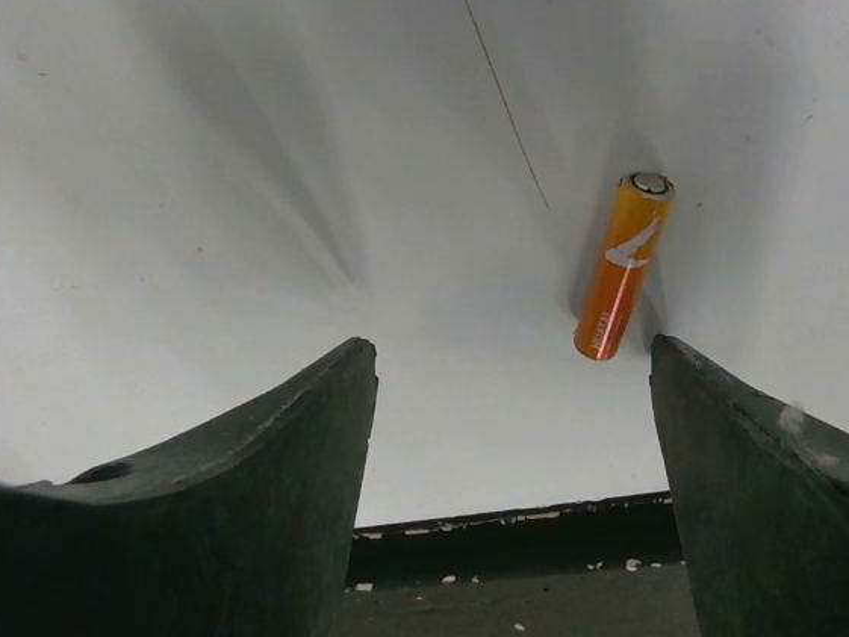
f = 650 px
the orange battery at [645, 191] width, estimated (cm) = 1
